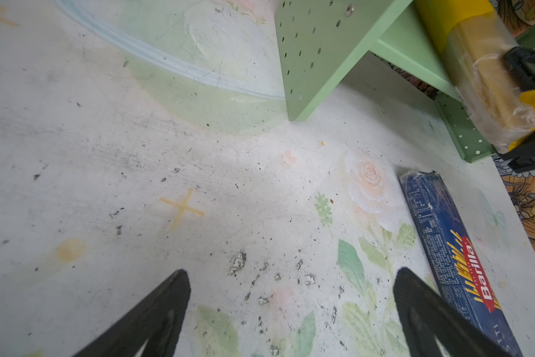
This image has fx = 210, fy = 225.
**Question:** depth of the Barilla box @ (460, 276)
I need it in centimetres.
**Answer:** Around 26.1 centimetres

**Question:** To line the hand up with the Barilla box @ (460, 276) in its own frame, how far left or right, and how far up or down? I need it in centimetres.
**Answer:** Right by 20.9 centimetres, down by 14.7 centimetres

